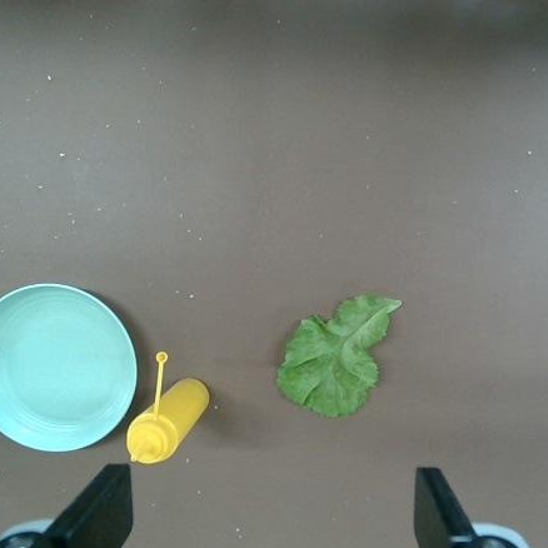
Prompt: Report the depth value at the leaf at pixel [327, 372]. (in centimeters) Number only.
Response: 57.3

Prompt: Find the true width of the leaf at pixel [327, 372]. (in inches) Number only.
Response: 3.9

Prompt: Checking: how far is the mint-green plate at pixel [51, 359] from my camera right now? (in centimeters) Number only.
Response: 57.7

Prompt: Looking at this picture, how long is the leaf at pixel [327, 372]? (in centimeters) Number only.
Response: 14.2

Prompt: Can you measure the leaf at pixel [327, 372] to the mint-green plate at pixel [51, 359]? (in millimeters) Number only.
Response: 330

